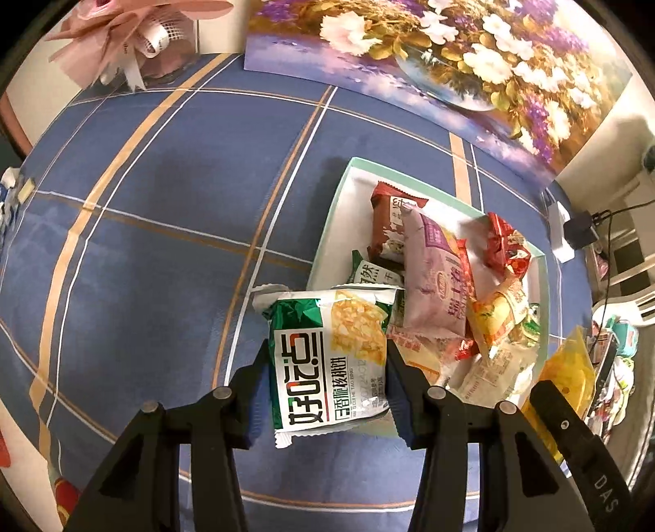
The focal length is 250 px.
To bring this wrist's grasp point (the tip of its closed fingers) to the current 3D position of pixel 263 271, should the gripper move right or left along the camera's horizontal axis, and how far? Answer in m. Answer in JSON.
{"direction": "left", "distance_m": 0.052}

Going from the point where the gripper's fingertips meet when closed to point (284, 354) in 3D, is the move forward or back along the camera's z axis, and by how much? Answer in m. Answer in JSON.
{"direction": "back", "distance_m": 0.032}

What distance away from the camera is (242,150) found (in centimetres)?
23.0

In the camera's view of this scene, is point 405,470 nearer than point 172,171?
Yes

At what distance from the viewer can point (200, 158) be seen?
219mm

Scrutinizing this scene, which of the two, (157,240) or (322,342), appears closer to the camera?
(322,342)

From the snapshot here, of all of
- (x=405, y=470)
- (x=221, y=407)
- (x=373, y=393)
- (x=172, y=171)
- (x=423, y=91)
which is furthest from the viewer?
(x=423, y=91)

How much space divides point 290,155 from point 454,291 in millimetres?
204

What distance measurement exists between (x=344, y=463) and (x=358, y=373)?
134 millimetres

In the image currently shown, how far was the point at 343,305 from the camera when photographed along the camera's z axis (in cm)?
10.8

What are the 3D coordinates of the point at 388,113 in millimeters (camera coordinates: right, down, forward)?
(89, -239, 293)

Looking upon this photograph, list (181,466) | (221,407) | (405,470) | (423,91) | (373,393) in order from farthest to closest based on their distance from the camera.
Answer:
(423,91) > (405,470) > (181,466) > (373,393) > (221,407)

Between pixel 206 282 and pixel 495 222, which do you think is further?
pixel 495 222

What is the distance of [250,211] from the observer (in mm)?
213

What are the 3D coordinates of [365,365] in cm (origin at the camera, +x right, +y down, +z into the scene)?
(1.6, 3.5, 10.0)

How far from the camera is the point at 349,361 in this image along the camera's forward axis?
100mm

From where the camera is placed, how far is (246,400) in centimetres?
7.7

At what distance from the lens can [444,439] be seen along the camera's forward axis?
0.056 m

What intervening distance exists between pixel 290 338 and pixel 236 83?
366mm

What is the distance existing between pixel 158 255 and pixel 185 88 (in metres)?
0.279

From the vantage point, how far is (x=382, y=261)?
205 mm

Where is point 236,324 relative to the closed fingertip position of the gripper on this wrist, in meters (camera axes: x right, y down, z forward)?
(-0.070, 0.000, 0.056)

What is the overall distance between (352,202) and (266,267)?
0.102m

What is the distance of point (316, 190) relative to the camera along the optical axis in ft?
0.762

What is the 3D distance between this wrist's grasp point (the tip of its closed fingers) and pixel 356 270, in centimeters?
8.4

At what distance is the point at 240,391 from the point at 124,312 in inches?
6.68

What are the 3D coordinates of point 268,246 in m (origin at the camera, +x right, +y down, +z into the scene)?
(-0.049, -0.028, 0.208)
